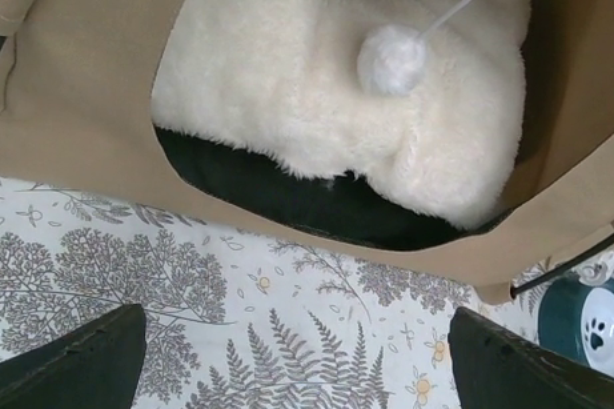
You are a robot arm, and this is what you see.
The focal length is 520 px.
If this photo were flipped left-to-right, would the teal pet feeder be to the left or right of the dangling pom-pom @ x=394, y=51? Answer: left
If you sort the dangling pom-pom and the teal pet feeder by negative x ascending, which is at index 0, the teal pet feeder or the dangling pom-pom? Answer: the teal pet feeder
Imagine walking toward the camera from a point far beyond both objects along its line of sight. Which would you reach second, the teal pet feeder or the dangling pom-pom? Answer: the dangling pom-pom
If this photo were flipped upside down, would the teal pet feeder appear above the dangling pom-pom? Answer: yes
